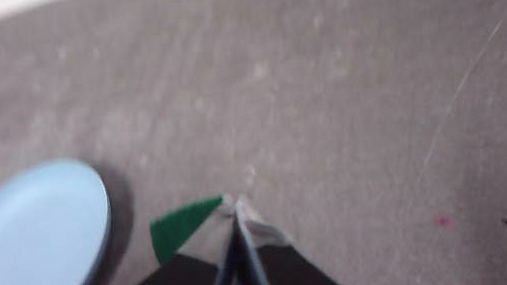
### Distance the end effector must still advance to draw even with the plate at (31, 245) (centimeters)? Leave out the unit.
27.2

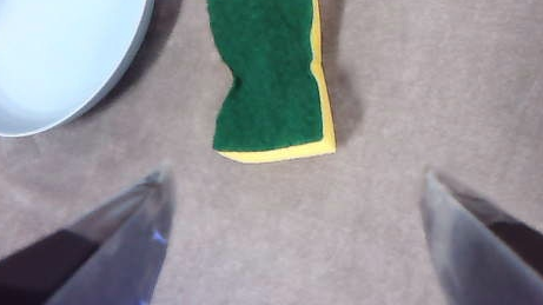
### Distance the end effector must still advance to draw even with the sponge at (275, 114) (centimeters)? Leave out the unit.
14.2

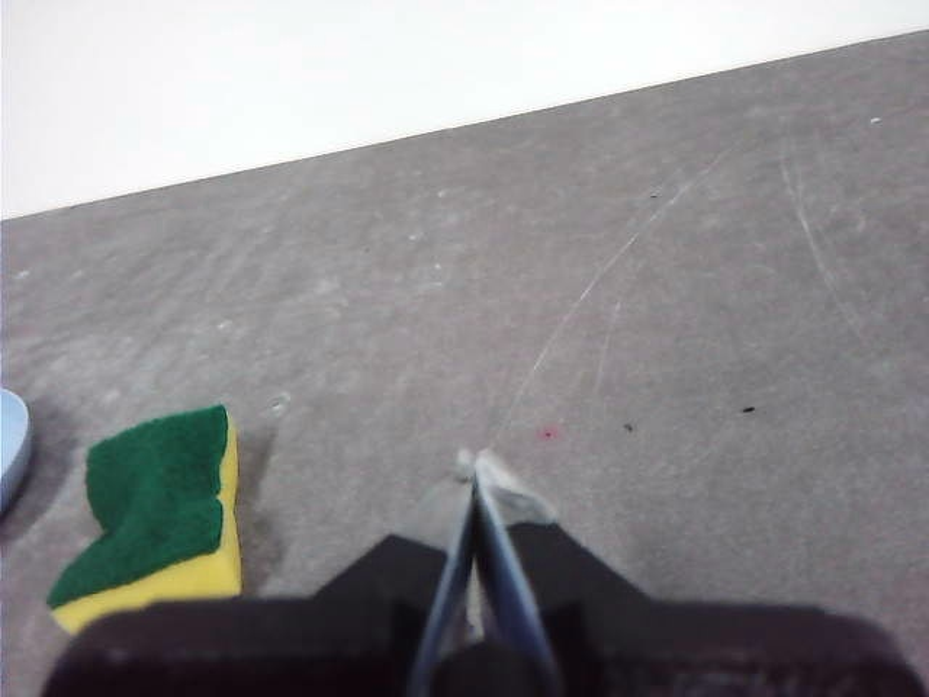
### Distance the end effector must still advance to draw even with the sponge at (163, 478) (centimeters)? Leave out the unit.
13.1

